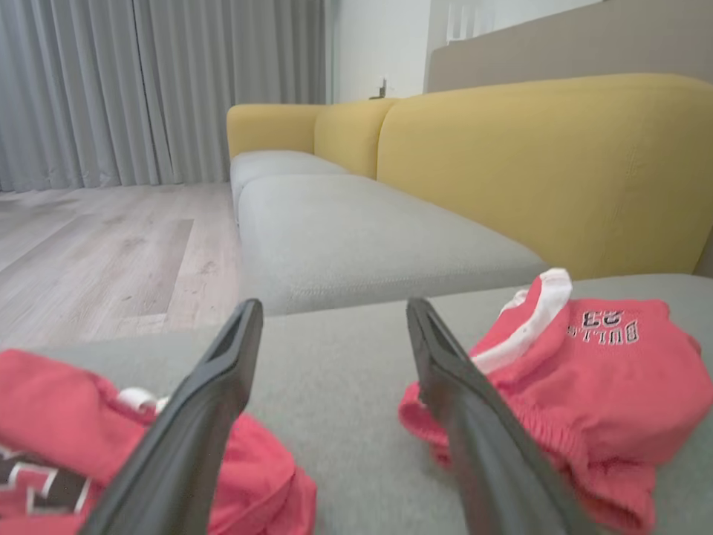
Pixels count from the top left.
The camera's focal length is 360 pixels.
* **greater camera distance (the surface at [287, 198], the surface at [281, 403]):** the surface at [287, 198]
* **greater camera distance (the surface at [267, 284], the surface at [65, 268]):** the surface at [65, 268]
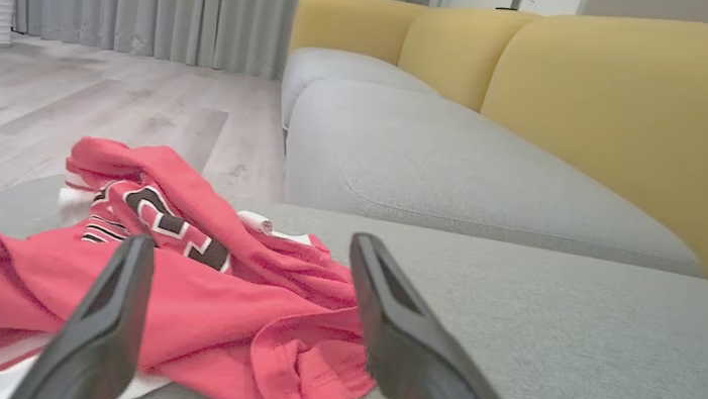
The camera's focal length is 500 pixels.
* **greater camera distance (the surface at [595, 75], the surface at [512, 286]):** the surface at [595, 75]
* **greater camera distance (the surface at [552, 211], the surface at [278, 376]):** the surface at [552, 211]
